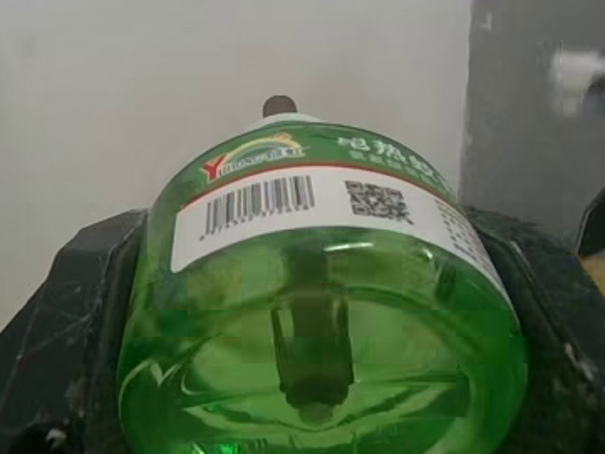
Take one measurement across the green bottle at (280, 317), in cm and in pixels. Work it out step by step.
Real size: about 4.1 cm
Edge pixels: (135, 288), (526, 366)
Size in pixels = sqrt((526 - 135)^2 + (366 - 288)^2) = 399 px
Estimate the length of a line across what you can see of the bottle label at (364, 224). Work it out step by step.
Real size: about 3.3 cm
Edge pixels: (181, 210), (475, 234)
Size in pixels = sqrt((475 - 181)^2 + (234 - 210)^2) = 295 px
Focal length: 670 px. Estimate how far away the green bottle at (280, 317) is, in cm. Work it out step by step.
Depth = focal length * real size / size in pixels = 670 * 4.1 / 399 = 6.9 cm
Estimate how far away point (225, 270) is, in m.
0.07
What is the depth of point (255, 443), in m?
0.07
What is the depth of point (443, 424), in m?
0.07
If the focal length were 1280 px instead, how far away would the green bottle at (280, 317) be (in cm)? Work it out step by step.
Depth = focal length * real size / size in pixels = 1280 * 4.1 / 399 = 13.2 cm
